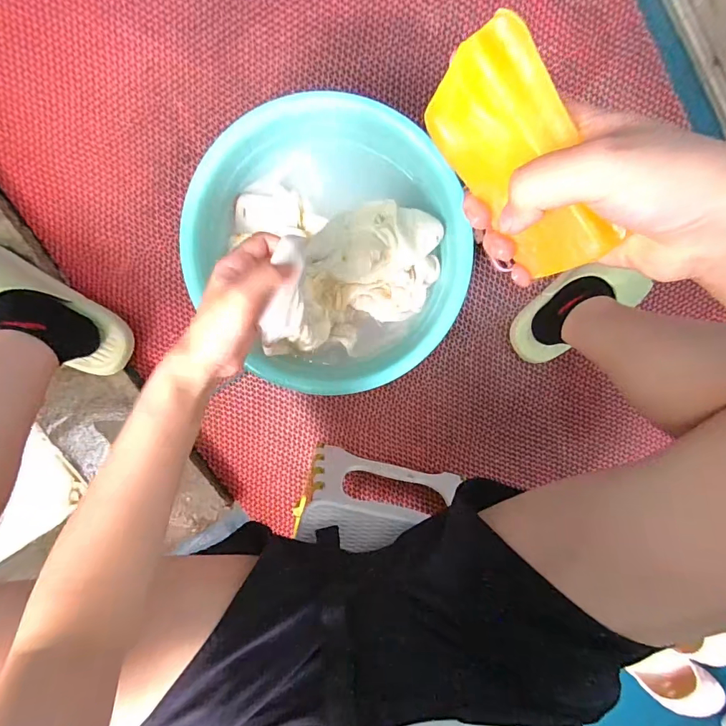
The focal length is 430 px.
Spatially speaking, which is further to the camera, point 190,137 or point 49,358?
point 190,137

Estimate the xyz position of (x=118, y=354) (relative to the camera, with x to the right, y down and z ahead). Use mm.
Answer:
(-332, -9, 603)

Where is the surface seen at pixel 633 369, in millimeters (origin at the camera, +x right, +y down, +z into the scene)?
(313, 9, 491)

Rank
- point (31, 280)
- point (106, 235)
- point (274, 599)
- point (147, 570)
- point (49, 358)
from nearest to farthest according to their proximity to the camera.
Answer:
point (147, 570), point (274, 599), point (49, 358), point (31, 280), point (106, 235)

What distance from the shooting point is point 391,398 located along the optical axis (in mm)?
669

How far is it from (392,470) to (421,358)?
0.625 ft

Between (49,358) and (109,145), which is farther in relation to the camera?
(109,145)

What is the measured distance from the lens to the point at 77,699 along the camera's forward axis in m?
0.240

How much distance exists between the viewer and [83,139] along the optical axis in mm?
623

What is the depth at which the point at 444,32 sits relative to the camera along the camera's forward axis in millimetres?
596

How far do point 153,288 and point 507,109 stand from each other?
59.4 cm

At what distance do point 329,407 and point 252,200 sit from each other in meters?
0.305

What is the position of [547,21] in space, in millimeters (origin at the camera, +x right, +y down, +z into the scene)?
(245, -448, 592)

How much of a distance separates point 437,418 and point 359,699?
41.2cm

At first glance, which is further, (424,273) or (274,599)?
(424,273)

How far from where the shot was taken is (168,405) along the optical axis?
31.7 centimetres

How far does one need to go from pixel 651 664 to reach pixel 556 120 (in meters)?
0.876

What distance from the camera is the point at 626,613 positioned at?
0.292m

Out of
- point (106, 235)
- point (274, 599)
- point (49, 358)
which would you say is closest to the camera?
point (274, 599)

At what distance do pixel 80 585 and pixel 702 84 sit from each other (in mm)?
879

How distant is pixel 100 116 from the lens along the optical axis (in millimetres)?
621

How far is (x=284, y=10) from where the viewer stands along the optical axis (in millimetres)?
598

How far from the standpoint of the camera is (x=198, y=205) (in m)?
0.494
